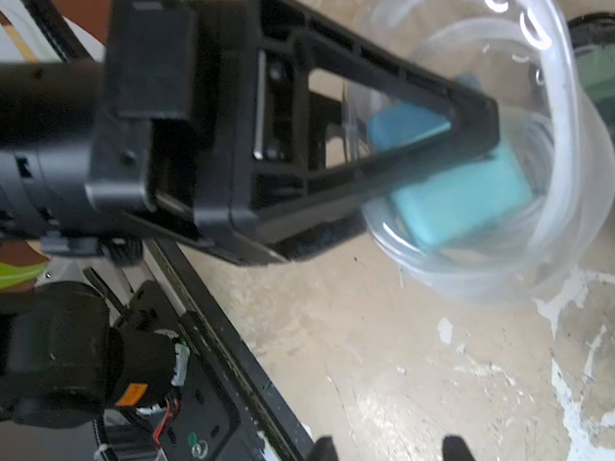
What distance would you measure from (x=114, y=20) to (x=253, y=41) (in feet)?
0.104

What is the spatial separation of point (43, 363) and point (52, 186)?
223 millimetres

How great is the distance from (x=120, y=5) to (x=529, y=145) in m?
0.121

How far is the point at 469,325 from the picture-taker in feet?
0.871

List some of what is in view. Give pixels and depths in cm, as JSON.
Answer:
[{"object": "teal plug", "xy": [461, 196], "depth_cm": 12.0}]

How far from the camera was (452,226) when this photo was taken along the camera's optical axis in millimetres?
119

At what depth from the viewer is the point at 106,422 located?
411 mm

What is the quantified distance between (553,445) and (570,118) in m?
0.197

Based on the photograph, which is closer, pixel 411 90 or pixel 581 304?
pixel 411 90

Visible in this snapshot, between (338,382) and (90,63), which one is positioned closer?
(90,63)

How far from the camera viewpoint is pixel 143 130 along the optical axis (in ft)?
0.331

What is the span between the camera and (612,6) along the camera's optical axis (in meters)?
0.266

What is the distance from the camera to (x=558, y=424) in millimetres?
217

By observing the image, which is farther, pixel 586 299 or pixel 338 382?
pixel 338 382

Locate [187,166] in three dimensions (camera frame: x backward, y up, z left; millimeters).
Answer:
(-112, 15, 29)

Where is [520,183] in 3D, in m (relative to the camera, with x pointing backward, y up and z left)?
(-0.118, 0.014, -0.068)

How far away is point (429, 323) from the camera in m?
0.283

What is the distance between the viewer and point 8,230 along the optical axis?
0.143m
